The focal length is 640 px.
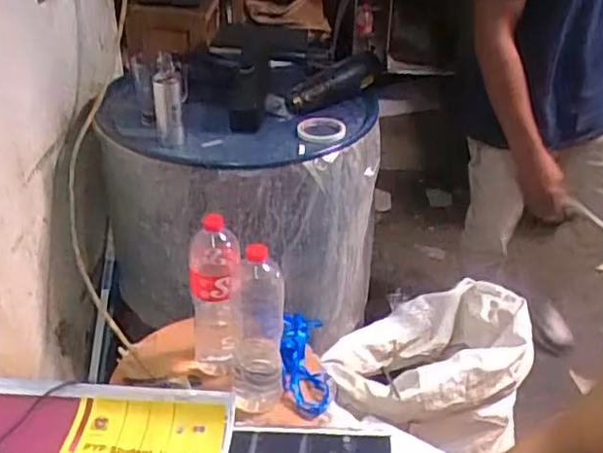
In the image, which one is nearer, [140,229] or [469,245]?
[140,229]

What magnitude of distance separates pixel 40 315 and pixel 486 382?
0.88m

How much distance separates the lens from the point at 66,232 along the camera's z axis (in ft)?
4.35

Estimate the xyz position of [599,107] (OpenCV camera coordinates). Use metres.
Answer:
(0.781, -0.312, 1.666)

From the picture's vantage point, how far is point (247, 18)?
250.2cm

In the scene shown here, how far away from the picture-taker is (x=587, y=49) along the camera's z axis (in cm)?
160.0

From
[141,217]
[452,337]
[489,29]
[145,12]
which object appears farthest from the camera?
[145,12]

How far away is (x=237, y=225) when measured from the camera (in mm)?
1172

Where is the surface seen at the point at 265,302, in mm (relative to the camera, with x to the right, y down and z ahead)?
(-55, 118, 999)

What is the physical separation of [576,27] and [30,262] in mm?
1339

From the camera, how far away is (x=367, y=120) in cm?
137.5

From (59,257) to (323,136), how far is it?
22.81 inches

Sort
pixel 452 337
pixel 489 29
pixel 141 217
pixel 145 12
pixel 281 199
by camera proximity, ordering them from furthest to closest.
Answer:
pixel 145 12 > pixel 489 29 > pixel 452 337 > pixel 141 217 > pixel 281 199

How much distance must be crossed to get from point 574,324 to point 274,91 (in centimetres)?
141.0

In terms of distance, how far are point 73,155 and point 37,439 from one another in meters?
0.66

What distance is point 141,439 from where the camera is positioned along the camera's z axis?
2.534 ft

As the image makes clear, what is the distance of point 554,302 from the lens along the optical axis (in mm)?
2096

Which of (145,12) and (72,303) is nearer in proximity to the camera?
(72,303)

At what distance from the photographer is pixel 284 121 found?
1330 millimetres

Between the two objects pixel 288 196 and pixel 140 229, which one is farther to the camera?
pixel 140 229

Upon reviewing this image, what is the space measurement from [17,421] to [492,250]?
139.7 centimetres

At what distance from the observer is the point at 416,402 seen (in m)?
1.25

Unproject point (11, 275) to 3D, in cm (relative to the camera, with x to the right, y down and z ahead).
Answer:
(-48.8, 8.2, 109.7)
